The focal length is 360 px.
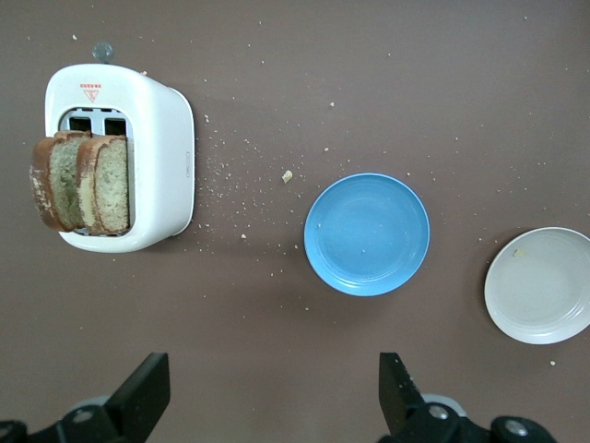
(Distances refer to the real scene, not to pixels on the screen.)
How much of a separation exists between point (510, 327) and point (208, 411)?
54.9 centimetres

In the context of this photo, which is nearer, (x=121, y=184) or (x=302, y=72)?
(x=121, y=184)

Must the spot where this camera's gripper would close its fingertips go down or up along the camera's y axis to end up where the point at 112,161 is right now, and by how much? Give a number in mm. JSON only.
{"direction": "up", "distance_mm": 132}

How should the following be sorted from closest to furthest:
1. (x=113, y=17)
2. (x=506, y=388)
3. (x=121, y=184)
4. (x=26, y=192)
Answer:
(x=121, y=184) → (x=113, y=17) → (x=26, y=192) → (x=506, y=388)

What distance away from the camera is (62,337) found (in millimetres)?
632

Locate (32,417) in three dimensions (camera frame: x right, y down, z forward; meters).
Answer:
(-0.493, 0.357, 0.661)

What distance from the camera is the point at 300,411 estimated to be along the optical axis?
25.38 inches

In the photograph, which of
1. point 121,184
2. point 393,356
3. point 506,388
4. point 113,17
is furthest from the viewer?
point 506,388

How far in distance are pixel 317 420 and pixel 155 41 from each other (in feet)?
2.276

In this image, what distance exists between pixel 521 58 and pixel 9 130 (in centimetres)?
81.2

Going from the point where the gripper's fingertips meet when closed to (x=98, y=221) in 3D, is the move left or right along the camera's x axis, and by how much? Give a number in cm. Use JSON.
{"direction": "left", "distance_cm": 20.0}

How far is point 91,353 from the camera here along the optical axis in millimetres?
636

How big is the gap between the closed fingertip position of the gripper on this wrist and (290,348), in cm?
48.5

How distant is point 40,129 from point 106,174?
305mm

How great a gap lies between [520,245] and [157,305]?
616 mm

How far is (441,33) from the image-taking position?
0.536 metres

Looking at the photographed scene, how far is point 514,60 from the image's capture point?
540mm

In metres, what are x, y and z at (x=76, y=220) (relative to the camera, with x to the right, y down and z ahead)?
(-0.241, -0.006, 0.385)

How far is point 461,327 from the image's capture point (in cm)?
61.0

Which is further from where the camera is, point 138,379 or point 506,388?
point 506,388

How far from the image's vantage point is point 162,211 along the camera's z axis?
0.455 m

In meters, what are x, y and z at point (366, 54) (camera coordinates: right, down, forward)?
(0.105, -0.260, 0.543)

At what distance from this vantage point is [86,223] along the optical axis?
36.7cm

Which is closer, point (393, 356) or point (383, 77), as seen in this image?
point (393, 356)

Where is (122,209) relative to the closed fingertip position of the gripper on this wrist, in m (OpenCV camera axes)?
(-0.193, -0.080, 0.246)

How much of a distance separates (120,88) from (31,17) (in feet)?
0.972

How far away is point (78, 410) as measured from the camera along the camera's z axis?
10.4cm
